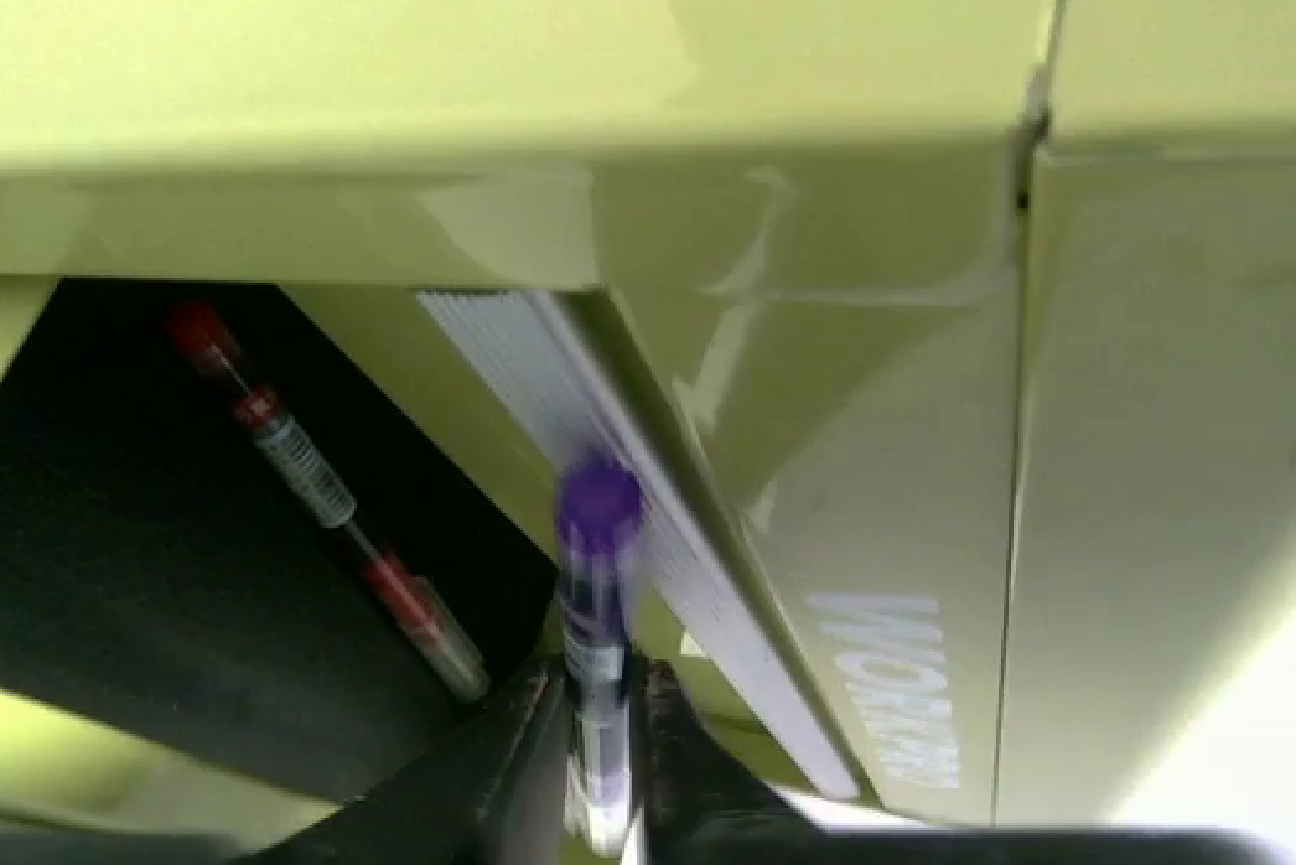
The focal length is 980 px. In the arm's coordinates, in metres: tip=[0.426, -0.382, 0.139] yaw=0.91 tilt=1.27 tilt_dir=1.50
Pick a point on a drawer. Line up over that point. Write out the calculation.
Drawer: at (115, 633)
Spot straight below the gripper: (146, 605)
Offset right in the image ≈ -0.007 m
Offset up in the image ≈ -0.003 m
Image right, in the arm's axes = (cos(yaw), sin(yaw)) = (cos(0.91), sin(0.91)) = (0.614, 0.790)
Image up, in the arm's axes = (-sin(yaw), cos(yaw)) = (-0.790, 0.614)
Move = offset right * image right + offset up * image up = -0.007 * (0.614, 0.790) + (-0.003) * (-0.790, 0.614) = (-0.002, -0.007) m
New position = tip + move = (0.426, -0.382) + (-0.002, -0.007) = (0.424, -0.389) m
Length of the move = sqrt((-0.002)^2 + (-0.007)^2) = 0.007 m
Already lined up (within 0.02 m)? 0.007 < 0.02, so yes
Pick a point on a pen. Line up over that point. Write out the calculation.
Pen: at (598, 496)
Spot straight below the gripper: (146, 605)
Offset right in the image ≈ -0.030 m (measured parallel to the ground, though from here the point appears right of the landing spot)
Offset up in the image ≈ 0.037 m
Image right, in the arm's axes = (cos(yaw), sin(yaw)) = (cos(0.91), sin(0.91)) = (0.614, 0.790)
Image up, in the arm's axes = (-sin(yaw), cos(yaw)) = (-0.790, 0.614)
Move = offset right * image right + offset up * image up = -0.030 * (0.614, 0.790) + 0.037 * (-0.790, 0.614) = (-0.048, -0.001) m
New position = tip + move = (0.426, -0.382) + (-0.048, -0.001) = (0.378, -0.383) m
Length of the move = sqrt((-0.048)^2 + (-0.001)^2) = 0.048 m
Already lined up (within 0.02 m)? 0.048 >= 0.02, so no
